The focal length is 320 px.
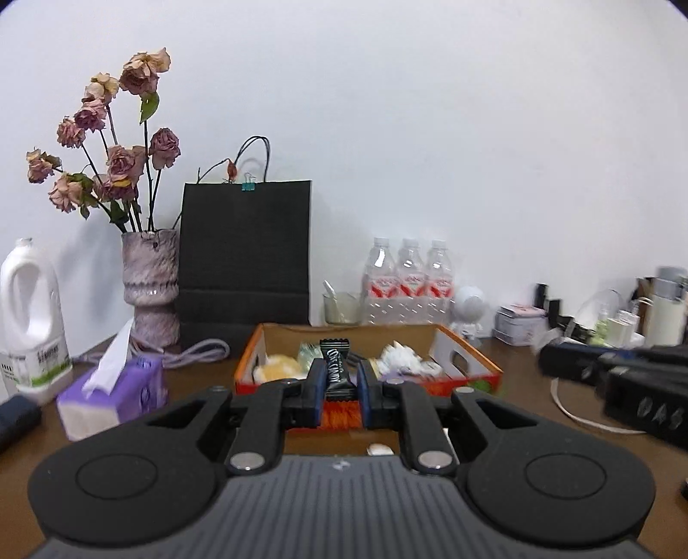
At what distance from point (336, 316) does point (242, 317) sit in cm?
19.5

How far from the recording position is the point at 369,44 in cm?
59.3

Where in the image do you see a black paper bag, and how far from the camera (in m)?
(245, 258), 0.557 m

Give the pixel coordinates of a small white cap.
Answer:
(379, 449)

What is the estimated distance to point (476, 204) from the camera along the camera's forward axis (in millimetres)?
674

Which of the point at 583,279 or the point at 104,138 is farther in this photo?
the point at 583,279

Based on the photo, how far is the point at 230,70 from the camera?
584 millimetres

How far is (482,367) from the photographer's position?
0.410m

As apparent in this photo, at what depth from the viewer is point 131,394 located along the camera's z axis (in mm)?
283

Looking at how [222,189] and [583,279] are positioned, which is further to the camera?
[583,279]

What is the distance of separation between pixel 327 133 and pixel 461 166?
0.308 m

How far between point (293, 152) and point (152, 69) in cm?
35.4

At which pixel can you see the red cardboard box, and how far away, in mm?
(469,357), 455 mm

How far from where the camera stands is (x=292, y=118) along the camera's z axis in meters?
0.618

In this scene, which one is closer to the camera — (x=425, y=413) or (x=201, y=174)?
(x=425, y=413)

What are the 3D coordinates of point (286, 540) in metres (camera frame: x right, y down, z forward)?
(-0.009, 0.039, 0.038)

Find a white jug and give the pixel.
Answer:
(30,318)

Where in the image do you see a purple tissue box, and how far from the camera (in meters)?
(129,387), 0.285 meters

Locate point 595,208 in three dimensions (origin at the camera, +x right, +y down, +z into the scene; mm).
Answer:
(724, -230, 692)

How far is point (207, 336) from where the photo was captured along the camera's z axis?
1.843ft

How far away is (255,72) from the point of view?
590mm

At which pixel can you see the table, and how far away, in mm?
(525, 387), 458 mm

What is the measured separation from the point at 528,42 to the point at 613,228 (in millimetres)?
606
